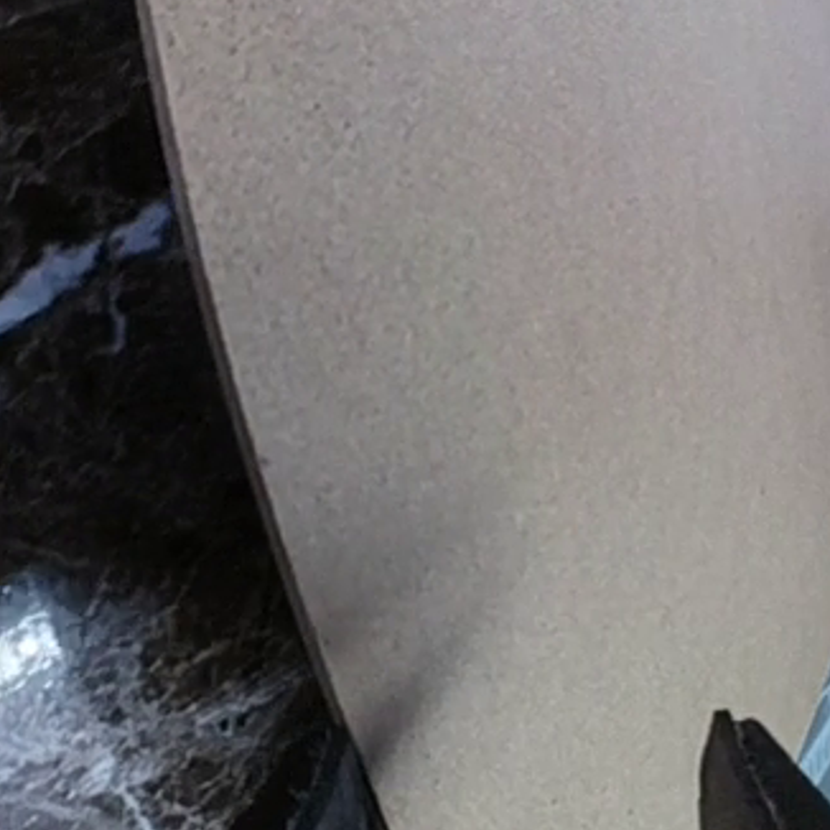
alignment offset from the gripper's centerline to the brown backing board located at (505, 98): 0.4 centimeters to the left, then 6.2 centimeters up
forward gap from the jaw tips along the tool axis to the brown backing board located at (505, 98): 7.2 centimeters
